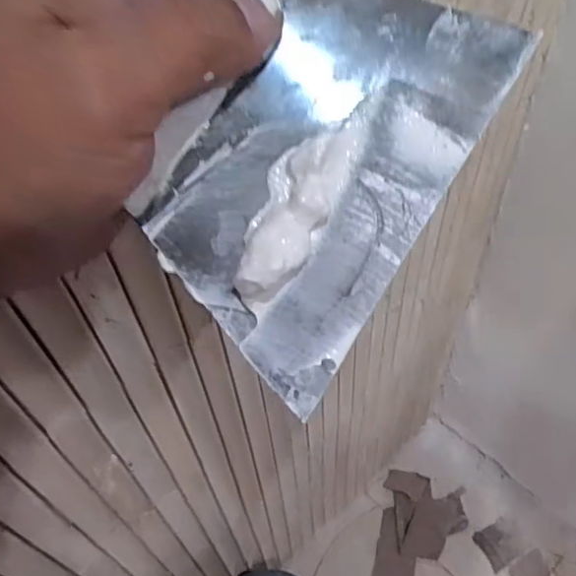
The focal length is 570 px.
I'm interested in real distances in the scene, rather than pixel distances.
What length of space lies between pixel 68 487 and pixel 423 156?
28.7cm

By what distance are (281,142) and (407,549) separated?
80.1 centimetres

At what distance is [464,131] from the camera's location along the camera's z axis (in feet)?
0.586

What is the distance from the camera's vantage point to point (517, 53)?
0.583ft

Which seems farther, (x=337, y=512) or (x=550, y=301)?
(x=337, y=512)

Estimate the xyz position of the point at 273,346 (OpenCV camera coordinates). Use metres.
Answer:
(-0.004, 0.018, 0.175)

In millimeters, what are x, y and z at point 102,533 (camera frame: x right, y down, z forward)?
(-127, 171, 402)

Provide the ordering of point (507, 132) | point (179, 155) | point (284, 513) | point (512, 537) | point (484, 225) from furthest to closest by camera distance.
point (512, 537) → point (284, 513) → point (484, 225) → point (507, 132) → point (179, 155)

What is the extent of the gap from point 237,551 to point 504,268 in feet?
1.465

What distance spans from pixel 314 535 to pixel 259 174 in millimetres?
777

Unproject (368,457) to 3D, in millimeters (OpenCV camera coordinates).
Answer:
(121, 252, 817)

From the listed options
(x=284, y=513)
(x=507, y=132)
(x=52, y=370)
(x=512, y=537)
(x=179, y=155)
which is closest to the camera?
(x=179, y=155)

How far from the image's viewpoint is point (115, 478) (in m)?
0.372

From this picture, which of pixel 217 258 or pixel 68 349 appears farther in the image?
pixel 68 349

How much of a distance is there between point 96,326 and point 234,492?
0.974ft

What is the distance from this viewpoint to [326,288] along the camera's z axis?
6.91 inches

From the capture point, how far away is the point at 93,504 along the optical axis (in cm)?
37.2

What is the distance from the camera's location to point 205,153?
17.6cm

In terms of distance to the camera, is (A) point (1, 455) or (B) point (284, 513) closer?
(A) point (1, 455)

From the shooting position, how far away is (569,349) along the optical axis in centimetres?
65.3

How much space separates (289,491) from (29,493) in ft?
1.169

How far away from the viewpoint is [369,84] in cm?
17.7

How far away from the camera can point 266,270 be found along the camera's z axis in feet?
0.530
